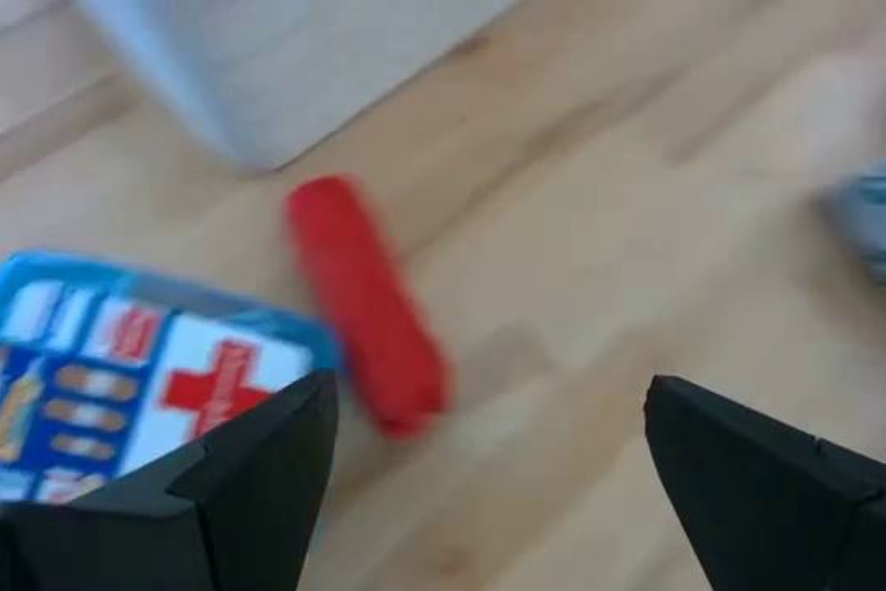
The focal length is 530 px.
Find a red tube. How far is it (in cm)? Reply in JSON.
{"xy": [361, 304], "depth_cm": 22.3}
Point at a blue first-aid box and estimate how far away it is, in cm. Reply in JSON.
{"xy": [97, 386], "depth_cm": 19.0}
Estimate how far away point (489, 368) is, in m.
0.262
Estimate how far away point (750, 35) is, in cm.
33.4
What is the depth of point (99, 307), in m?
0.197
